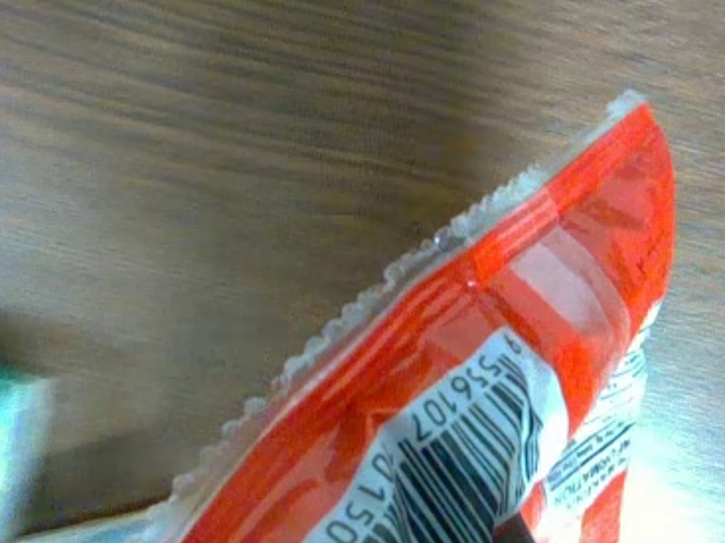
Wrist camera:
Could you estimate how far the white barcode at column 415, row 510 is from the fingertips of the gripper in mm? Roughly is fine. Return JSON.
Answer: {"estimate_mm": 23}
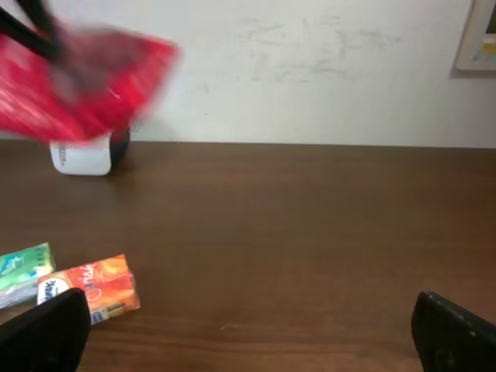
Could you estimate how far the bag at column 47, row 84 is from the fingertips of the gripper in mm? Roughly is fine. Return JSON.
Answer: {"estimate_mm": 193}
